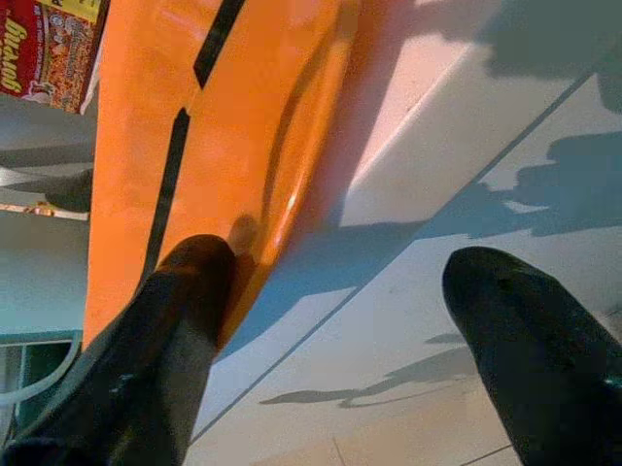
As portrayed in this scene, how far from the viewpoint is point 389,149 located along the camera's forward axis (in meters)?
0.085

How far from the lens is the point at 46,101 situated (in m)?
0.379

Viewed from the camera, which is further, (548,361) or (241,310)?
(241,310)

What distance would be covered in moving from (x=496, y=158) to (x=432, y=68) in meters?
0.037

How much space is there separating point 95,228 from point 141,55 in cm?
9.4

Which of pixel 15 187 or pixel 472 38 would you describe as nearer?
pixel 472 38

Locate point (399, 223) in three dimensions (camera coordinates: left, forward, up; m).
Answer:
(-0.025, 0.107, 0.001)

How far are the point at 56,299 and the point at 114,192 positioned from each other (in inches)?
2.64

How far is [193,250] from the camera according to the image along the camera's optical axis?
8.8 centimetres

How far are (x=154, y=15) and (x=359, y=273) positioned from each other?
0.143 meters

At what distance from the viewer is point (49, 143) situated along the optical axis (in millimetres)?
258

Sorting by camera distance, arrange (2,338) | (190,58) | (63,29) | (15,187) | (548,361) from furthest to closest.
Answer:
(63,29), (15,187), (2,338), (190,58), (548,361)

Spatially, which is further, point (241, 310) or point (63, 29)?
point (63, 29)

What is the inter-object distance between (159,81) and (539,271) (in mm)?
161

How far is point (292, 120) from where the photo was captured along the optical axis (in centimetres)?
8.9

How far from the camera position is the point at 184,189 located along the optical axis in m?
0.145

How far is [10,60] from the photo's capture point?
1.137 ft

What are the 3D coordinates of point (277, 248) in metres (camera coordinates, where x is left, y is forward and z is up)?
(0.008, 0.091, -0.004)

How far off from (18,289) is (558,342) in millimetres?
232

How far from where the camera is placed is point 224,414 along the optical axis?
0.227m

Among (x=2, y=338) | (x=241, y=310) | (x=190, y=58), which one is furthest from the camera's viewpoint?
(x=2, y=338)

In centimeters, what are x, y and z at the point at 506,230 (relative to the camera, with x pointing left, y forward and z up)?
(-7.8, 15.5, -0.1)

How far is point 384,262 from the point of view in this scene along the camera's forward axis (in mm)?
124
